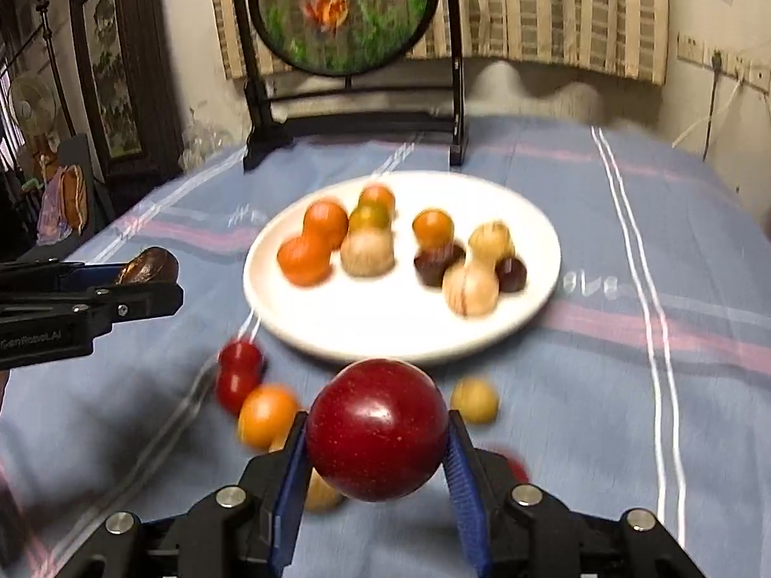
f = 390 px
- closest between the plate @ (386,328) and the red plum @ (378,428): red plum
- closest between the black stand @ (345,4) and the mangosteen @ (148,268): mangosteen
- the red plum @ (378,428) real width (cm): 3.6
